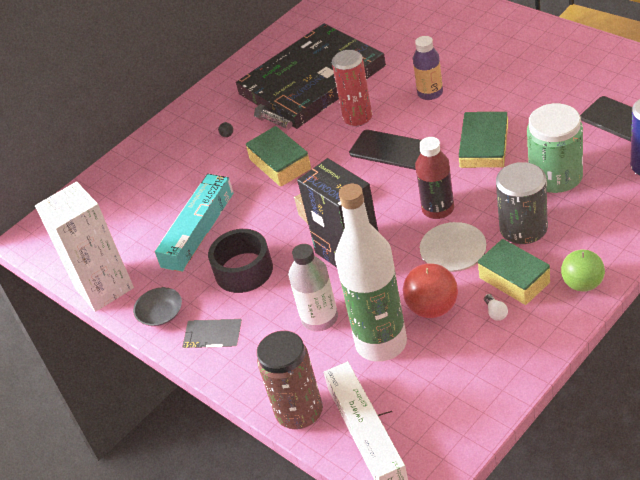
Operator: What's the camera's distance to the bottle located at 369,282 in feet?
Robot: roughly 4.8 ft
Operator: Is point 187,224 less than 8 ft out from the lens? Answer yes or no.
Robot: yes
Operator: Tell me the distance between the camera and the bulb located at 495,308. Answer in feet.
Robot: roughly 5.2 ft
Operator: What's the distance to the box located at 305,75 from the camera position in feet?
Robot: roughly 6.7 ft
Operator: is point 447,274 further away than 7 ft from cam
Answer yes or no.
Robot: no
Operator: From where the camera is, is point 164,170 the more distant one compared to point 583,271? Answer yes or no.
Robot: yes
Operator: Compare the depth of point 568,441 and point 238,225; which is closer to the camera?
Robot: point 238,225
